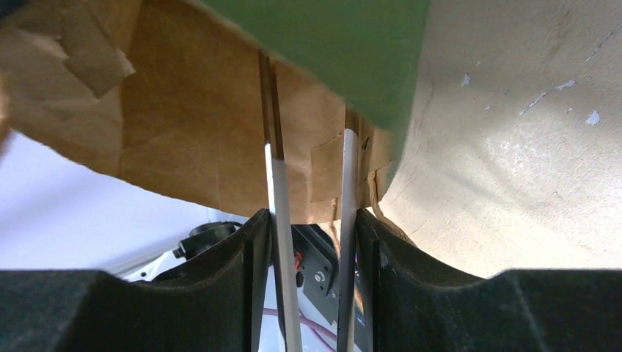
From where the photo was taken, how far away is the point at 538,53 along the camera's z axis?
0.170m

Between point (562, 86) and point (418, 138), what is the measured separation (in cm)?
9.7

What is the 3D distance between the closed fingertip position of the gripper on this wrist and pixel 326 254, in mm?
256

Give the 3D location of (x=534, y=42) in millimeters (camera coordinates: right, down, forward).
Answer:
(118, -75, 170)

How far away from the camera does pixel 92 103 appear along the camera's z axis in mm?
128

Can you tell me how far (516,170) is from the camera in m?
0.198

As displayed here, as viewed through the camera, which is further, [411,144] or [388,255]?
[411,144]

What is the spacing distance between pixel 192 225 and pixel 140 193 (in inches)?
6.24

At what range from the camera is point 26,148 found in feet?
1.478

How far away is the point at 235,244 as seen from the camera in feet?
0.318

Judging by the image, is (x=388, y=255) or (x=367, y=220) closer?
(x=388, y=255)

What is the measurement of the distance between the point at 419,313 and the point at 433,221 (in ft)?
0.707

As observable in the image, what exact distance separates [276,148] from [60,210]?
0.575 m

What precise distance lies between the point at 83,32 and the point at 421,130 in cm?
20.9

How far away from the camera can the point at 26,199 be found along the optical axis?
48.6cm

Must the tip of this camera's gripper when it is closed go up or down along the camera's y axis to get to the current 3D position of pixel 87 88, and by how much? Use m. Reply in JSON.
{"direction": "up", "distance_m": 0.052}

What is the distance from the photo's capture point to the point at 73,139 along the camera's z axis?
127 mm

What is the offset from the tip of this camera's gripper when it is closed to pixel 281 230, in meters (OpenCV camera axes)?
(-0.014, 0.005, -0.015)

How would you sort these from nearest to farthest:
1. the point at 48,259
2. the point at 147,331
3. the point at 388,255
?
the point at 147,331, the point at 388,255, the point at 48,259

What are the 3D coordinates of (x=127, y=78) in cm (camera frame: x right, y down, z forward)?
(-8.3, -4.5, 13.8)

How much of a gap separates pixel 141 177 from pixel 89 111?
37mm

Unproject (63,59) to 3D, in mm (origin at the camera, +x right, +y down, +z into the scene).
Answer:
(-93, -44, 114)

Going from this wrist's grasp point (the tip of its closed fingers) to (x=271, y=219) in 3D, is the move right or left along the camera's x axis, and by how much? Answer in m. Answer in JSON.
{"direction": "left", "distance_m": 0.018}

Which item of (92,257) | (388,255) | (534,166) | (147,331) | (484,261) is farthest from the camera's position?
(92,257)

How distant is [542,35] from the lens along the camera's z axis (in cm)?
16.6

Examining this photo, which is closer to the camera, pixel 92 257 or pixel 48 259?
pixel 48 259

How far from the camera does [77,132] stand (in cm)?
12.8
